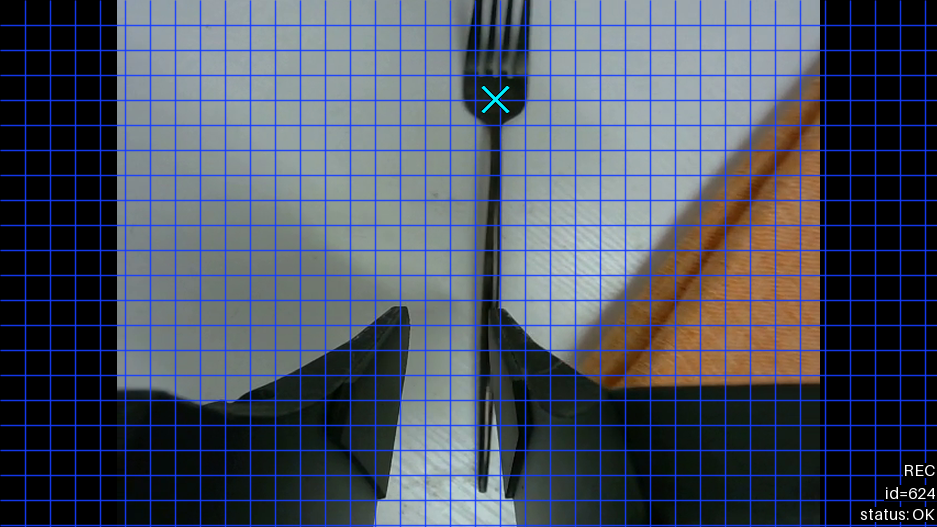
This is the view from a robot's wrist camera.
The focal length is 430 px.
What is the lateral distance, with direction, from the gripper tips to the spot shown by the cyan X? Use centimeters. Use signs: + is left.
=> -1.6
